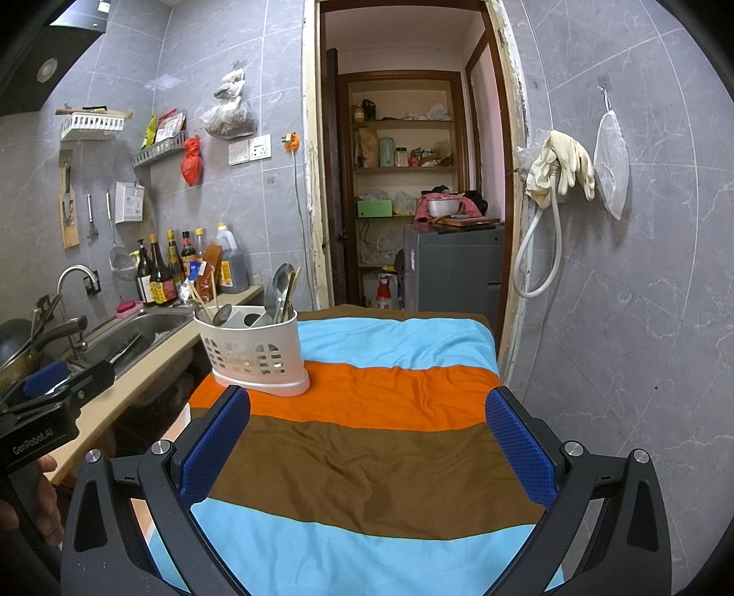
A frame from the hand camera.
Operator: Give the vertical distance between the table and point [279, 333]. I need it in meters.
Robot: 0.110
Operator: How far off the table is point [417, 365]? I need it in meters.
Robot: 0.000
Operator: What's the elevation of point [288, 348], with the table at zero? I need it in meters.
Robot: 0.083
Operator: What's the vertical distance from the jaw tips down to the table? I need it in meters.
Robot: 0.190
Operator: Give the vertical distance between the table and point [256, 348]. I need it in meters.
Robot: 0.089
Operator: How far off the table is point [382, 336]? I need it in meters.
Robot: 0.021
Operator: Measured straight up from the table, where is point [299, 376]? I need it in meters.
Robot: 0.027
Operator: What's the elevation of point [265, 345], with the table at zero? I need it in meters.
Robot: 0.093
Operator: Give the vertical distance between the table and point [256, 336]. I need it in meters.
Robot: 0.108
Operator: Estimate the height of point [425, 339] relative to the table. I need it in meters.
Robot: 0.021
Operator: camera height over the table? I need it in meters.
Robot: 0.267
